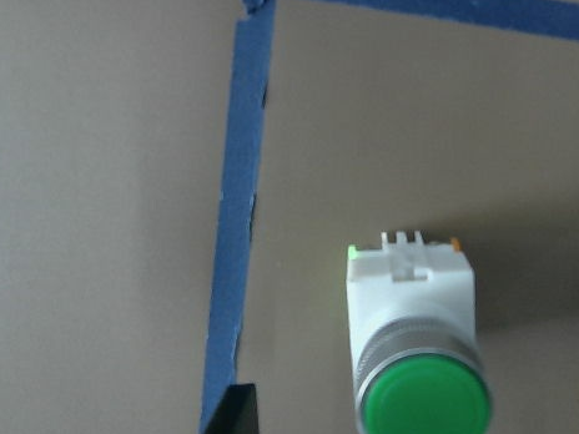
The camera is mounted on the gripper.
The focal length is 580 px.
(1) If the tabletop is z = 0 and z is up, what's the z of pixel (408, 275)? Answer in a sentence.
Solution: It's 1.2 inches up.
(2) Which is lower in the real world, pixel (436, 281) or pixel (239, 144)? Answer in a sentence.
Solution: It's pixel (239, 144).
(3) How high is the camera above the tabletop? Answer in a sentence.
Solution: It's 6.3 inches up.
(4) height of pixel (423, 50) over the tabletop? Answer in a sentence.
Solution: It's 0.0 inches up.
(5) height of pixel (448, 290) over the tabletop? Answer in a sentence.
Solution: Its height is 1.4 inches.
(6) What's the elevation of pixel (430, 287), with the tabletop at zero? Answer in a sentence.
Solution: It's 1.4 inches up.
